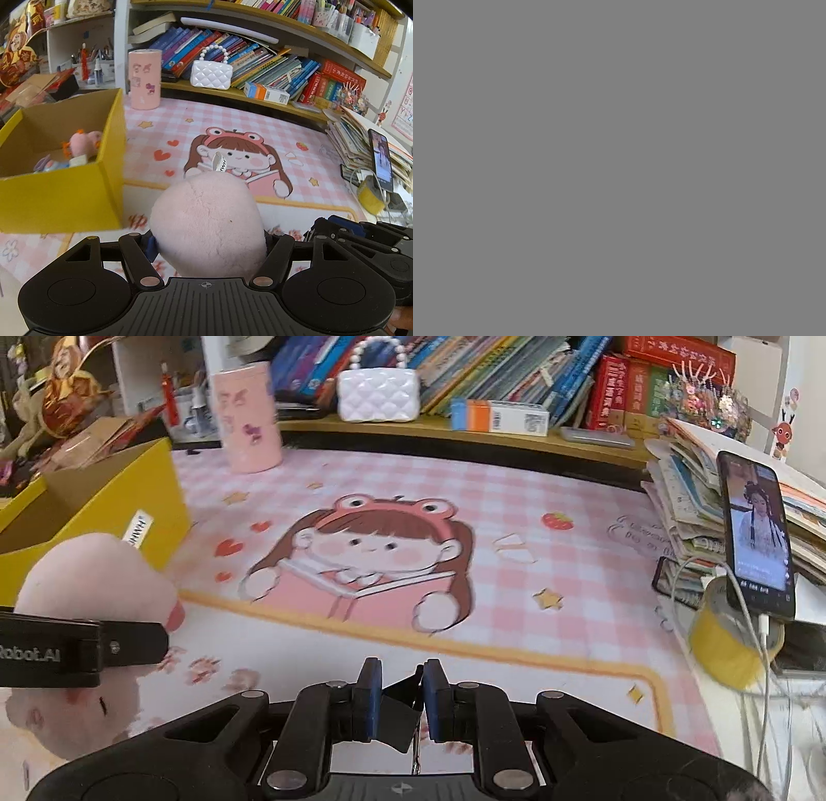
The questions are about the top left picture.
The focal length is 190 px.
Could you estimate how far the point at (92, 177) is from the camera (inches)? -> 6.3 in, roughly.
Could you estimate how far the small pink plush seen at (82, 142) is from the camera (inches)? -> 11.3 in, roughly.
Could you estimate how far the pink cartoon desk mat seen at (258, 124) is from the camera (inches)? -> 20.4 in, roughly.
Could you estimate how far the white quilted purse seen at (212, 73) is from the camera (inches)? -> 20.6 in, roughly.
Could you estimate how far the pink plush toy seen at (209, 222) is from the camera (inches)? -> 3.9 in, roughly.
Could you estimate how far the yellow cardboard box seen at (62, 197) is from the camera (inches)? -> 6.4 in, roughly.
